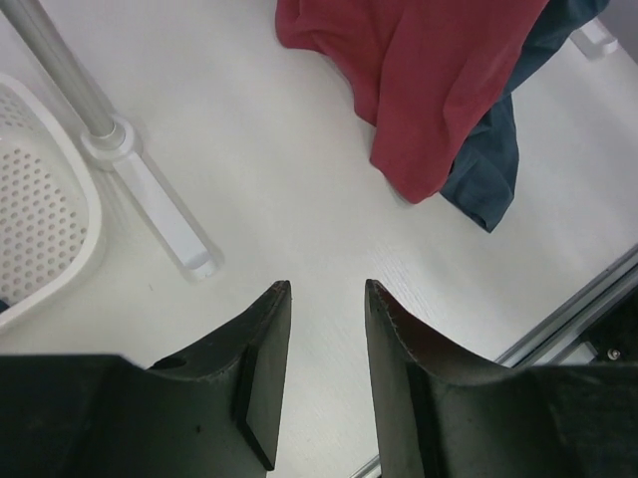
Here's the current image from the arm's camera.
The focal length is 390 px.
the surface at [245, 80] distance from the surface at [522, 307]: 0.44 meters
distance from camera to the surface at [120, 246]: 0.42 meters
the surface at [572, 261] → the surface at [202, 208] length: 0.46 meters
